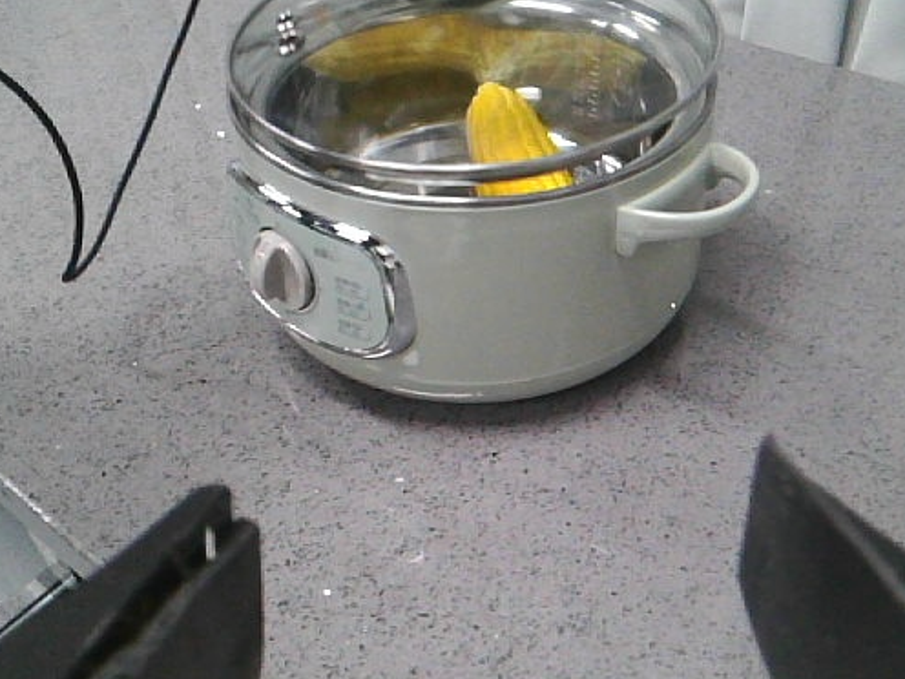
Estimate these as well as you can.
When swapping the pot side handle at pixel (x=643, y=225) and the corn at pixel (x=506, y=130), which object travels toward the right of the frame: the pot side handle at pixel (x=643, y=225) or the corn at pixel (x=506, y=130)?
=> The corn.
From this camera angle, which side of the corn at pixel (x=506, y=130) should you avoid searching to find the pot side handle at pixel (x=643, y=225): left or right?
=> Left.
